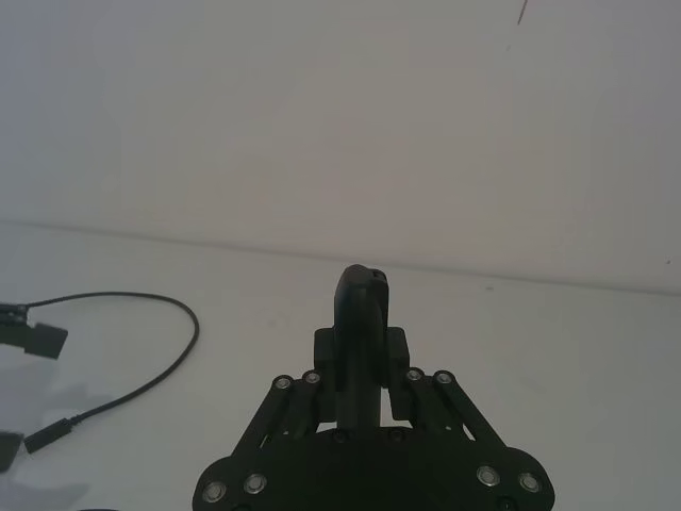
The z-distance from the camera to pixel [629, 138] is 47.3 cm.
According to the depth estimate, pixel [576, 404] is 33.5 cm from the camera.
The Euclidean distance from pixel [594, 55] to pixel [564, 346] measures 31.2 cm.
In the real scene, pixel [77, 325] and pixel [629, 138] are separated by 61.7 cm, point to point.
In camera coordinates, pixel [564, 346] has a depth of 38.9 cm.
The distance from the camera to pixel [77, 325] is 39.0 cm.
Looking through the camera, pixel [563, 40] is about 44.2 cm away.
